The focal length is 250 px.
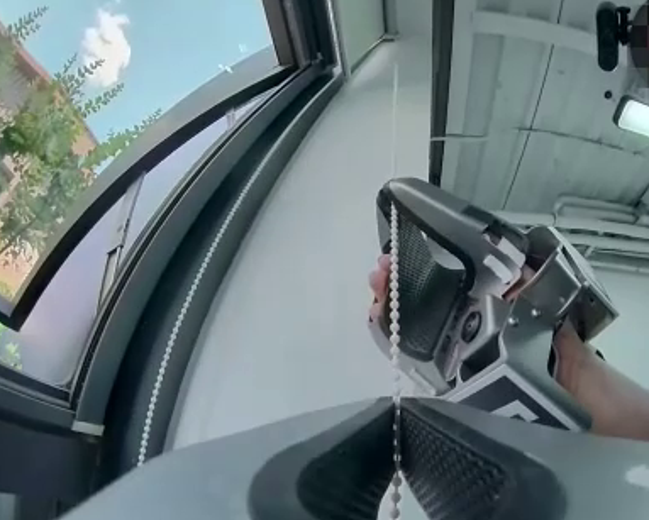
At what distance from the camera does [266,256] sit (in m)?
0.30

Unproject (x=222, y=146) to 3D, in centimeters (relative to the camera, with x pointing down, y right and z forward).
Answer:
(-15.1, -14.0, 33.6)

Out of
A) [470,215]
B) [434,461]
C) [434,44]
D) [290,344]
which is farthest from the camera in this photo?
[434,44]

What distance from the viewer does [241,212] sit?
327 millimetres

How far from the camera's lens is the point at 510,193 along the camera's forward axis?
1575mm

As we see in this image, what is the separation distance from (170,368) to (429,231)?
26.2 centimetres

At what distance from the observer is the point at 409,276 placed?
17.0 cm

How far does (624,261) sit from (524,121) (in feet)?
5.04

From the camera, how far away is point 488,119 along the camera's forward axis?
1244 mm

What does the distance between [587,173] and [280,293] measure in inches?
84.94

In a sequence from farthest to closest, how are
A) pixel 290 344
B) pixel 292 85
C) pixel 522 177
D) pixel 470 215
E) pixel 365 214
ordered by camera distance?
pixel 522 177
pixel 292 85
pixel 365 214
pixel 290 344
pixel 470 215

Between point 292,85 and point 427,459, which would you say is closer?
point 427,459

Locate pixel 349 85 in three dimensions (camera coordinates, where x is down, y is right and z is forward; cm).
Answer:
(-43.6, 4.5, 58.0)

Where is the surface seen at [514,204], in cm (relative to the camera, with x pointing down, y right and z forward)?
(-47.1, 144.5, 162.5)

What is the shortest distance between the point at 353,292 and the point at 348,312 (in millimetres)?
22

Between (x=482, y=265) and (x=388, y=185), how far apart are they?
8.3cm

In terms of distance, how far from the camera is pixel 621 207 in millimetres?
1152

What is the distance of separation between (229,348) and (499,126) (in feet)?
5.81

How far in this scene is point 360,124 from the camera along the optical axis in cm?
43.6

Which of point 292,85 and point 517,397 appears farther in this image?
point 292,85

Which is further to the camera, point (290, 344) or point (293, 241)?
point (293, 241)

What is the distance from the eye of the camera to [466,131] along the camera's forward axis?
4.465 ft

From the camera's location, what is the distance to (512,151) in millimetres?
1329
